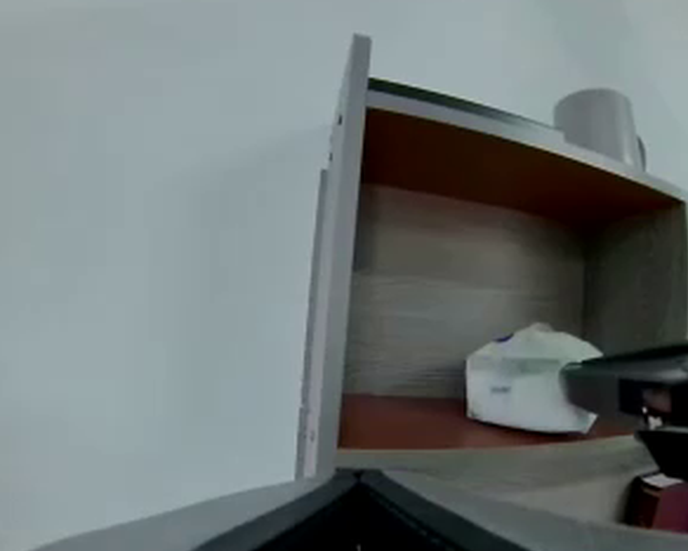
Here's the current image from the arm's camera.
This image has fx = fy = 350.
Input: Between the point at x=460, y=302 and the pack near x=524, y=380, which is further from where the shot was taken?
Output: the point at x=460, y=302
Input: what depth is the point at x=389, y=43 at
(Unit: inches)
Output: 14.2 inches
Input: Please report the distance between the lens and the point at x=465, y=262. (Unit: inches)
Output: 13.6 inches
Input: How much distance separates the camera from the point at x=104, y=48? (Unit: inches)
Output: 12.6 inches
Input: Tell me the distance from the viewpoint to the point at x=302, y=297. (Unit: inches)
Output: 12.5 inches
